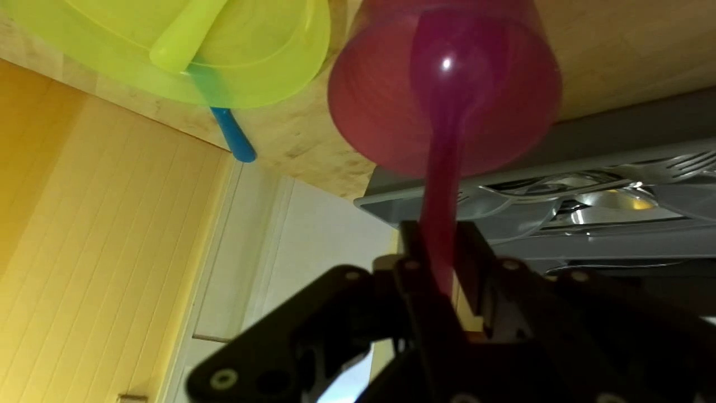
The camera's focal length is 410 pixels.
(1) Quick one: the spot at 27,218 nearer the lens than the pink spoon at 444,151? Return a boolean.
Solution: False
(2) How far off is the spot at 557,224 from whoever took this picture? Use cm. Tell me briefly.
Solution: The spot at 557,224 sits 38.1 centimeters from the camera.
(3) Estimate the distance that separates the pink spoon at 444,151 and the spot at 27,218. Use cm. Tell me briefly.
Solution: The distance separating the pink spoon at 444,151 and the spot at 27,218 is roughly 264.6 centimeters.
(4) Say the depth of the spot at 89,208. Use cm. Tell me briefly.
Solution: The distance between the lens and the spot at 89,208 is 229.8 centimeters.
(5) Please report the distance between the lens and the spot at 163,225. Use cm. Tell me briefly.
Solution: Seen from the camera, the spot at 163,225 lies at a depth of 250.5 centimeters.
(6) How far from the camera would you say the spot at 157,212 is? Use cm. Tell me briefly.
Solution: Looking through the camera, the spot at 157,212 is about 250.2 centimeters away.
